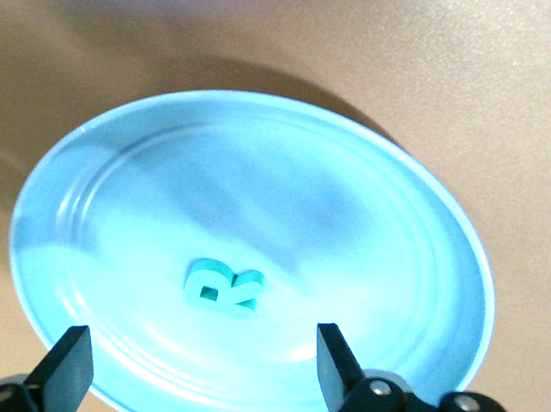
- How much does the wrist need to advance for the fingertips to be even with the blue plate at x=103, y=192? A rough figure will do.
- Still 13 mm.
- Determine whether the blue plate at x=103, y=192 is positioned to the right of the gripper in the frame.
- nope
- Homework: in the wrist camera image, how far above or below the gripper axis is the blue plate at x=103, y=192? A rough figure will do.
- Move 55 mm up.
